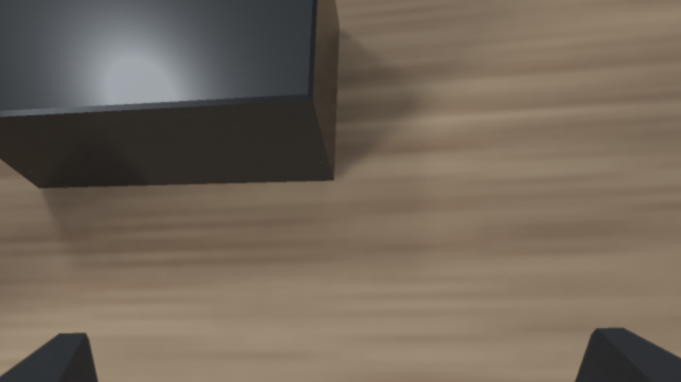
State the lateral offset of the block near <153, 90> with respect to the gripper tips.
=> Roughly 1.3 inches to the left.
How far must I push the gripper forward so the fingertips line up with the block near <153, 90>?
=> Roughly 2.0 inches.
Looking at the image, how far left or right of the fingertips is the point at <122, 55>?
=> 1.6 inches to the left, roughly.
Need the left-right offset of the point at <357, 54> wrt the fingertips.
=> It's 0.5 inches to the right.
